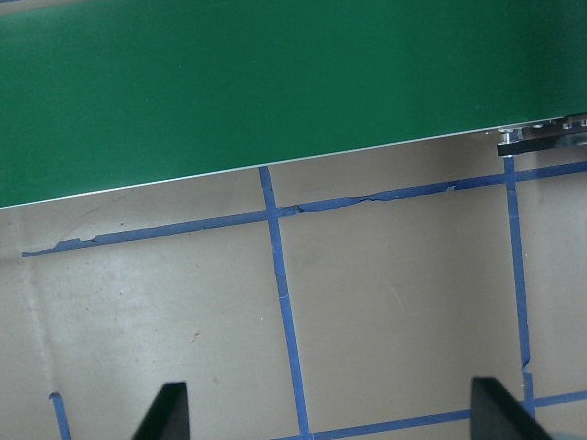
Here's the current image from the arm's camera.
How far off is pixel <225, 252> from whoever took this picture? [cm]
The camera is 46.4 cm from pixel <225, 252>.
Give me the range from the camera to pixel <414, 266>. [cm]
Depth: 46.9 cm.
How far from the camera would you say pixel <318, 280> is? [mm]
469 mm, roughly.
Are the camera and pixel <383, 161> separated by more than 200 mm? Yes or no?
Yes
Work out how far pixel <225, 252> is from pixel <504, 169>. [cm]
Just about 28.8 cm.
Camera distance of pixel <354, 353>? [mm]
It's 479 mm away.
